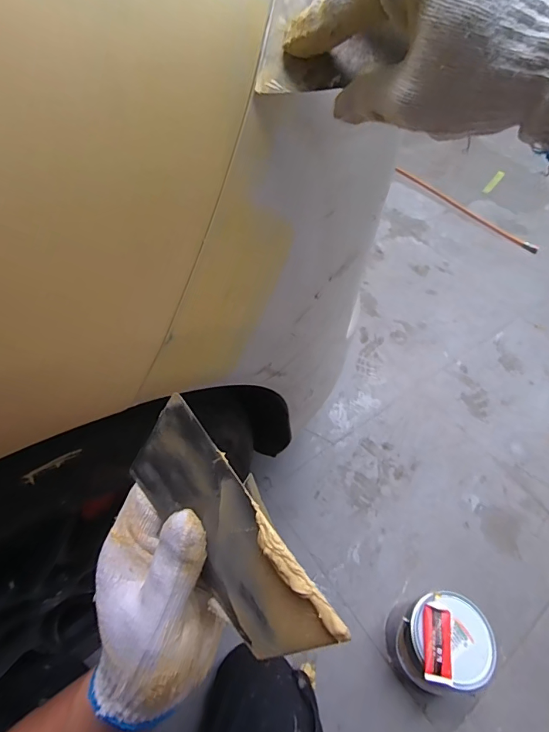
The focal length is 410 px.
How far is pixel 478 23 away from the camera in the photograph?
170 millimetres

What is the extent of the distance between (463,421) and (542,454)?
0.32 metres

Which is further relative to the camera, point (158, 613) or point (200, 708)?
point (200, 708)

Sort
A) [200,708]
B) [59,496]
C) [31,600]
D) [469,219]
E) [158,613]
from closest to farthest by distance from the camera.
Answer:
[158,613], [59,496], [31,600], [200,708], [469,219]

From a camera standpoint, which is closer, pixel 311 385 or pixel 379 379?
pixel 311 385

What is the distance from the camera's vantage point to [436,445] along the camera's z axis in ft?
3.78

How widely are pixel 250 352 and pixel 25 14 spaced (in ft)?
0.92

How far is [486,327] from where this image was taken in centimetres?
148.1

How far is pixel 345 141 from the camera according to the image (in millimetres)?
349

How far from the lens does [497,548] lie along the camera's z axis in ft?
3.31

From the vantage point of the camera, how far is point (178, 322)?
0.953ft

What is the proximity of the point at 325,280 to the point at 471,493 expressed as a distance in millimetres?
886

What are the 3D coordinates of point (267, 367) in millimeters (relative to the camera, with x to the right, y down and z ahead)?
(-8, 2, 460)

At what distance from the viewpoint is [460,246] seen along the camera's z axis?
172.2 cm

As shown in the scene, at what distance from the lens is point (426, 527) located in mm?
1015

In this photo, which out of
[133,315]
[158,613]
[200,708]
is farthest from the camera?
[200,708]

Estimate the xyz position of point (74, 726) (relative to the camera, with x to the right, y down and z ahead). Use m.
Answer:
(-0.131, 0.236, 0.271)

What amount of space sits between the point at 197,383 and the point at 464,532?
937 millimetres

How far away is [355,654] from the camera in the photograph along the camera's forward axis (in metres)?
0.85

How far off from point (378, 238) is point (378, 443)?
0.90 m

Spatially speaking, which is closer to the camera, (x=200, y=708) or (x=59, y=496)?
(x=59, y=496)

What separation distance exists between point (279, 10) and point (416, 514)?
3.414 feet

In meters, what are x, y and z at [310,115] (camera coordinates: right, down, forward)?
(0.026, -0.183, 0.302)
